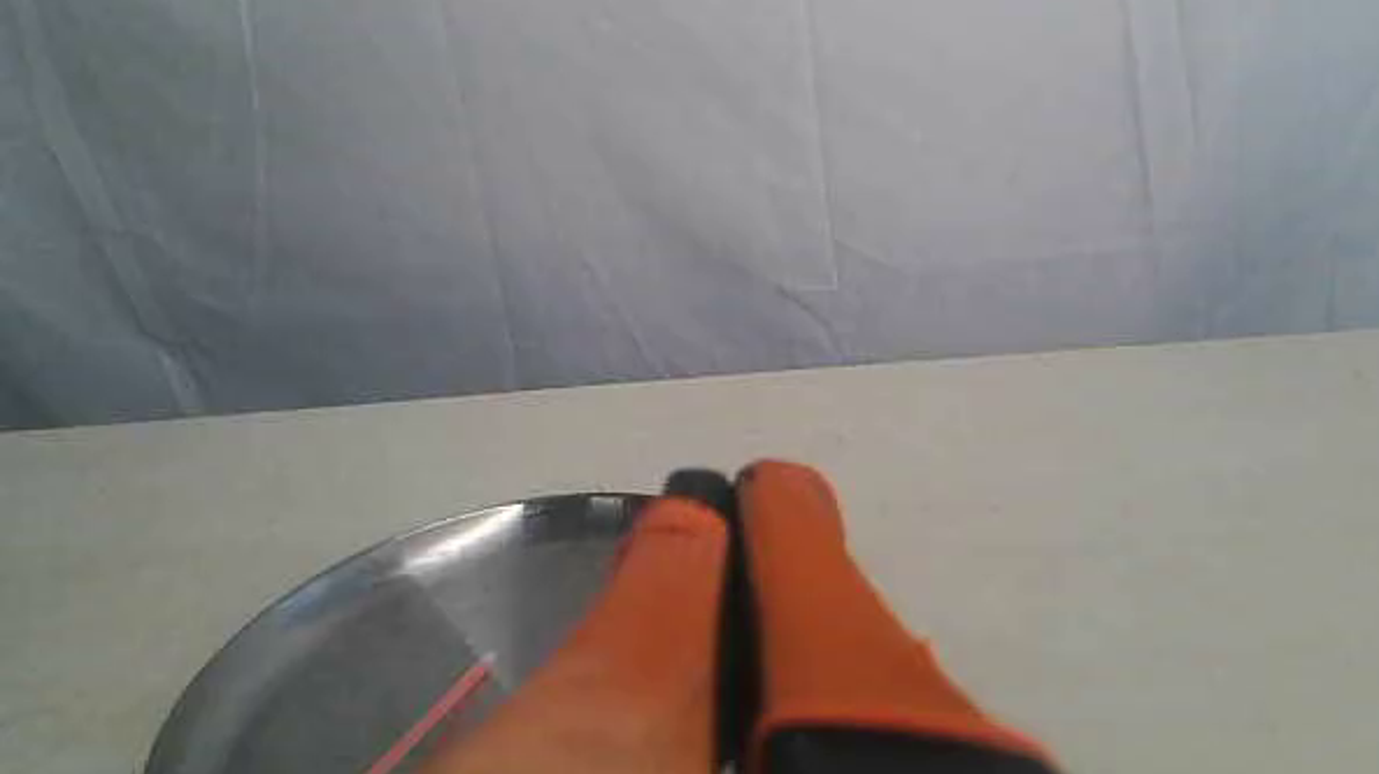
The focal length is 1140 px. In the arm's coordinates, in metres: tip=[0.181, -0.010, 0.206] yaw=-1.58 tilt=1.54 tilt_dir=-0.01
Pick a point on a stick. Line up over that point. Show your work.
Stick: at (408, 744)
Going straight down, the gripper lands: below the picture
Error right in the picture ≈ -0.152 m
Error up in the picture ≈ 0.238 m
Picture right, in the arm's axes = (cos(yaw), sin(yaw)) = (cos(-1.58), sin(-1.58)) = (-0.009, -1.000)
Picture up, in the arm's axes = (-sin(yaw), cos(yaw)) = (1.000, -0.009)
Move = error right × picture right + error up × picture up = -0.152 × (-0.009, -1.000) + 0.238 × (1.000, -0.009) = (0.239, 0.150) m
New position = tip + move = (0.181, -0.010) + (0.239, 0.150) = (0.420, 0.140) m
Distance to move = √(0.239² + 0.150²) = 0.282 m
Lined up before the move (within 0.02 m)? 0.282 ≥ 0.02, so no
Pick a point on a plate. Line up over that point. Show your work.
Plate: at (303, 654)
Going straight down, the gripper lands: below the picture
Error right in the picture ≈ -0.213 m
Error up in the picture ≈ 0.296 m
Picture right, in the arm's axes = (cos(yaw), sin(yaw)) = (cos(-1.58), sin(-1.58)) = (-0.009, -1.000)
Picture up, in the arm's axes = (-sin(yaw), cos(yaw)) = (1.000, -0.009)
Move = error right × picture right + error up × picture up = -0.213 × (-0.009, -1.000) + 0.296 × (1.000, -0.009) = (0.298, 0.210) m
New position = tip + move = (0.181, -0.010) + (0.298, 0.210) = (0.479, 0.200) m
Distance to move = √(0.298² + 0.210²) = 0.365 m
Lined up before the move (within 0.02 m)? 0.365 ≥ 0.02, so no
